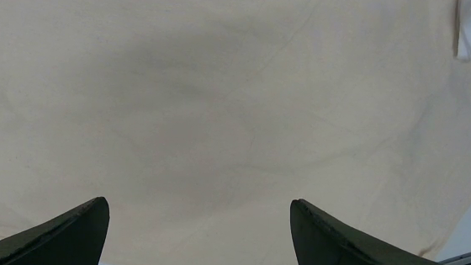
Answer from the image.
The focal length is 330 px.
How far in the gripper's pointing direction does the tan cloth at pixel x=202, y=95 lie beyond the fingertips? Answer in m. Looks like 0.141 meters.
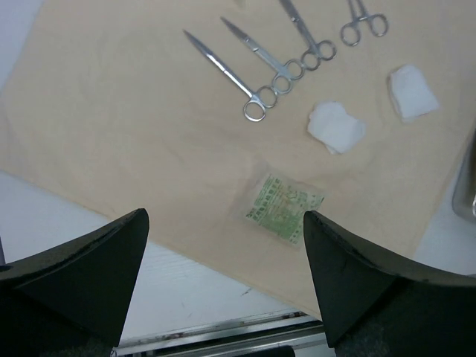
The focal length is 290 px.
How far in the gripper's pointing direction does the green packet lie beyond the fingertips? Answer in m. Looks like 0.143 meters.
